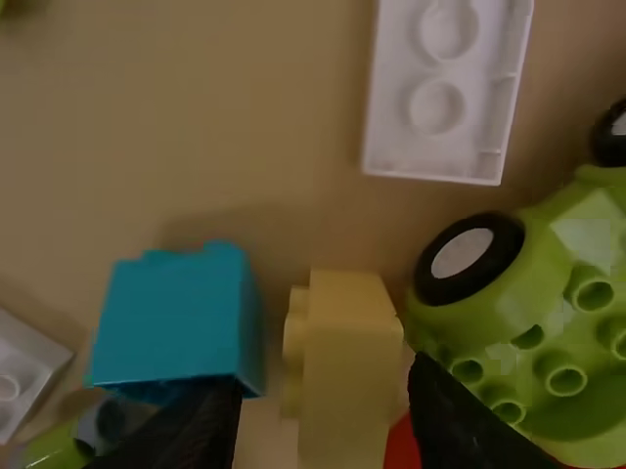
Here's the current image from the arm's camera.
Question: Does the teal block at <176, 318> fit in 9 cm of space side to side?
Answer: yes

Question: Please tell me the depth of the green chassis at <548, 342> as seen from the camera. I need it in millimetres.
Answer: 84 mm

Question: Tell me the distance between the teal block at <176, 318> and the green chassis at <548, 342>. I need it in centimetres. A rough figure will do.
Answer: 8 cm

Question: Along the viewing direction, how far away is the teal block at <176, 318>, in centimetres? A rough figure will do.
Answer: 8 cm

